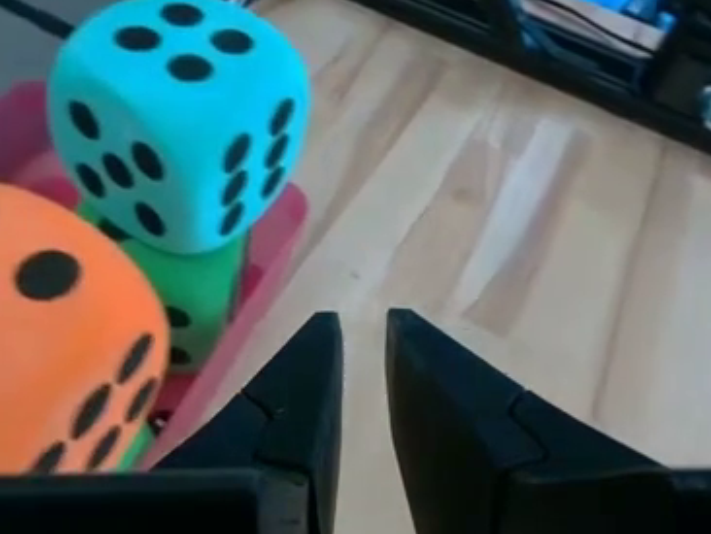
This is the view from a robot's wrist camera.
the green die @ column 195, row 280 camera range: 27 cm.
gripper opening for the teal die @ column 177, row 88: 11 cm.
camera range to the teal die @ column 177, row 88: 23 cm.
